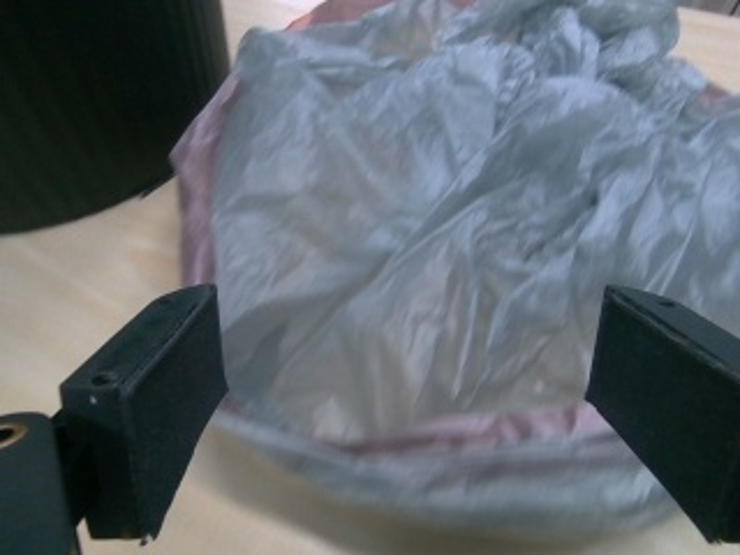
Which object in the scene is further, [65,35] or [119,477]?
[65,35]

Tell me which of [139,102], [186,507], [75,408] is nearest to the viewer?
[75,408]

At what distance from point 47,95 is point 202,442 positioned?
0.133 meters

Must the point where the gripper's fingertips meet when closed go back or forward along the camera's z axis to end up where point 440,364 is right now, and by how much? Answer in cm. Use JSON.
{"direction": "forward", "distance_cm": 4.7}

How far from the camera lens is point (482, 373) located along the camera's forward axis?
6.34 inches

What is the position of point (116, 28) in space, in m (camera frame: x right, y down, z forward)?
(-0.091, -0.089, 0.178)

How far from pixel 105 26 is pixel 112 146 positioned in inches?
1.82

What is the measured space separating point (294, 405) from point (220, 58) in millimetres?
178

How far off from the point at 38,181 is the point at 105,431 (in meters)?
0.172

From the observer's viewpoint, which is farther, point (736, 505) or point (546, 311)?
point (546, 311)

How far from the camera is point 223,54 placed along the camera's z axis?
0.246 metres

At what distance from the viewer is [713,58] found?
0.310 m

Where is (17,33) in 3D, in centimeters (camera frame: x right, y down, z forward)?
(-11.3, -7.8, 15.7)

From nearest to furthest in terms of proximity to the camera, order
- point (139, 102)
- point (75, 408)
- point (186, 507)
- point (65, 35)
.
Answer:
point (75, 408) < point (186, 507) < point (65, 35) < point (139, 102)

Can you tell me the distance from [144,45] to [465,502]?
0.633ft

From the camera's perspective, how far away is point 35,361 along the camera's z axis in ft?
0.572

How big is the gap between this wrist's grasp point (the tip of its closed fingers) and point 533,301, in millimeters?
76

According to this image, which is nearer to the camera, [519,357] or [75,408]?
[75,408]

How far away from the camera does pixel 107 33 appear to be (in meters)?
0.176

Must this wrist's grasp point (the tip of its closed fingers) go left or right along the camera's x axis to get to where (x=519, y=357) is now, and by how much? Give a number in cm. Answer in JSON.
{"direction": "right", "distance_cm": 4.2}

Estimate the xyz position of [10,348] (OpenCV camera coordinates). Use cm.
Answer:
(-12.9, 2.5, 17.7)

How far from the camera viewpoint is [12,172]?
7.38 inches

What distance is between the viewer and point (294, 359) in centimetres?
16.2

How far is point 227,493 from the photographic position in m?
0.149

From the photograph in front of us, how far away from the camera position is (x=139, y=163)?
0.215m

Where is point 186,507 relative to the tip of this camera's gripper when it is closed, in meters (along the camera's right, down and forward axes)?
(-0.061, 0.061, 0.034)
